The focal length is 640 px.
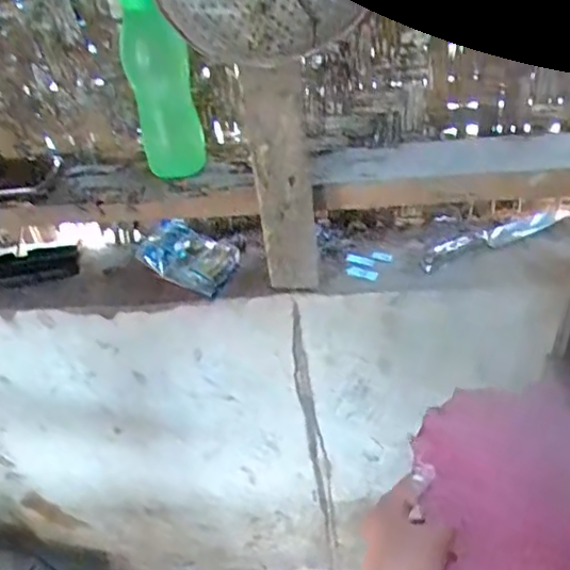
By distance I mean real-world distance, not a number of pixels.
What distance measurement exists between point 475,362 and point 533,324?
0.289 feet

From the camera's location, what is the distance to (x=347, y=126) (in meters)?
0.779

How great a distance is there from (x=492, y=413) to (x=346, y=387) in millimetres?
257

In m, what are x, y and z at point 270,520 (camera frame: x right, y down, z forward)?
(-0.026, 0.417, 1.129)

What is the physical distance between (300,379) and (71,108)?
44.6 centimetres

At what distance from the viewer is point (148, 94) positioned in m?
0.676

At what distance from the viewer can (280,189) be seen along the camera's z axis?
2.167ft

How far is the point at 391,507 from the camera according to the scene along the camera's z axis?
490 mm

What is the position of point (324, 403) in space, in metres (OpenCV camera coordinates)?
(0.055, 0.164, 0.889)

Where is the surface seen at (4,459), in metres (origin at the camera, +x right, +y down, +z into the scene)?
(-0.454, 0.283, 1.027)

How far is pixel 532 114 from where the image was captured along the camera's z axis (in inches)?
30.11

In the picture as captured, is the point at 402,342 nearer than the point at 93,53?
No

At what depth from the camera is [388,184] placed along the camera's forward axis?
723 millimetres

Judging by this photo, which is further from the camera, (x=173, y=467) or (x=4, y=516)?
(x=4, y=516)

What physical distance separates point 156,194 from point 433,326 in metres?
0.376

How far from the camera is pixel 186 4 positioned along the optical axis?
1.615 ft

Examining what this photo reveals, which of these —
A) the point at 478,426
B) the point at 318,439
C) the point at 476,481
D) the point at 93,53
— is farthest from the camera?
the point at 318,439

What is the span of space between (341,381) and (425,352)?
11.9 cm

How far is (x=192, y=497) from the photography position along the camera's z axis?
107.4 centimetres

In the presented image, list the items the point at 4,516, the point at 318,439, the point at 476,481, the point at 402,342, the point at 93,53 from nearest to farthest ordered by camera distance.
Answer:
the point at 476,481
the point at 93,53
the point at 402,342
the point at 318,439
the point at 4,516

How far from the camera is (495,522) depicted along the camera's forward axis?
531mm

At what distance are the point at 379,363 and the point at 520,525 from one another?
32.9cm

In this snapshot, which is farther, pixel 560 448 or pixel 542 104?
pixel 542 104
